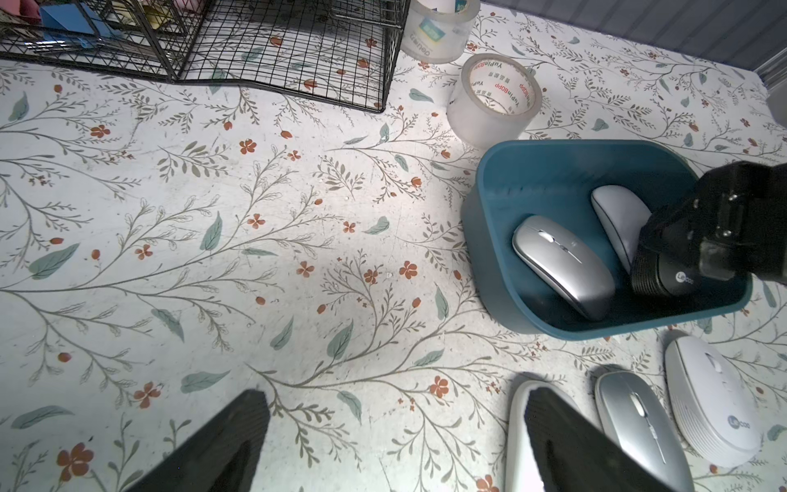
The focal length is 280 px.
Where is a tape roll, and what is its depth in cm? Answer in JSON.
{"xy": [496, 98], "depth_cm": 35.3}
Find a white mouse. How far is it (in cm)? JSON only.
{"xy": [709, 395], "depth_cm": 23.8}
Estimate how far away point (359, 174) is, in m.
0.286
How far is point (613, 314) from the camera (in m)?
0.274
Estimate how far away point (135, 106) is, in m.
0.269
